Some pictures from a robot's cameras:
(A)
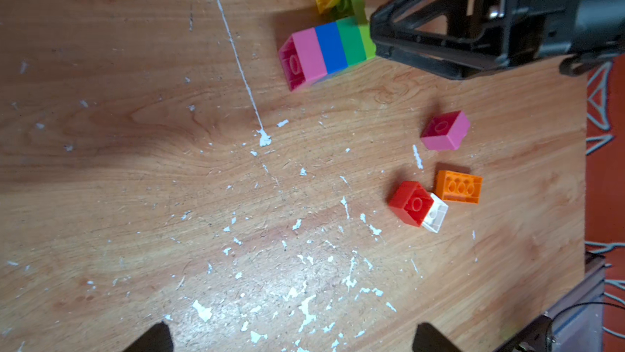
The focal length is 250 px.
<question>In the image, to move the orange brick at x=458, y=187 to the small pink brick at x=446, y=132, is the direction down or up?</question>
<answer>Up</answer>
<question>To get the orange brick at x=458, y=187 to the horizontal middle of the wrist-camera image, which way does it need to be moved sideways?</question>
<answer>Left</answer>
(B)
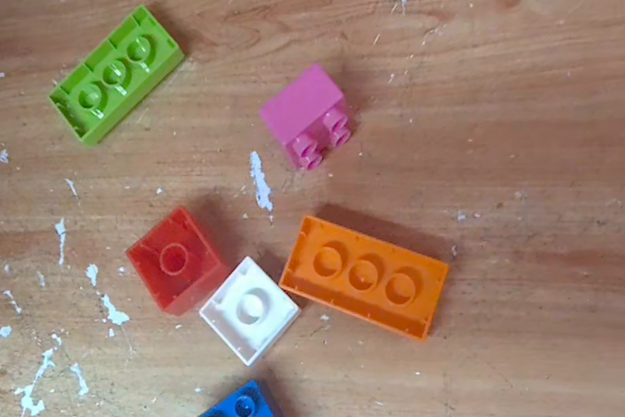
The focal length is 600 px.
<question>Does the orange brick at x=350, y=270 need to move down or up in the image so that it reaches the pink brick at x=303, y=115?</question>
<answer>Up</answer>
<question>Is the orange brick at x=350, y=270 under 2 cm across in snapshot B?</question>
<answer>Nope</answer>
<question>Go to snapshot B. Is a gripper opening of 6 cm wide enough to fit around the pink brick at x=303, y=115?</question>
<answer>Yep</answer>
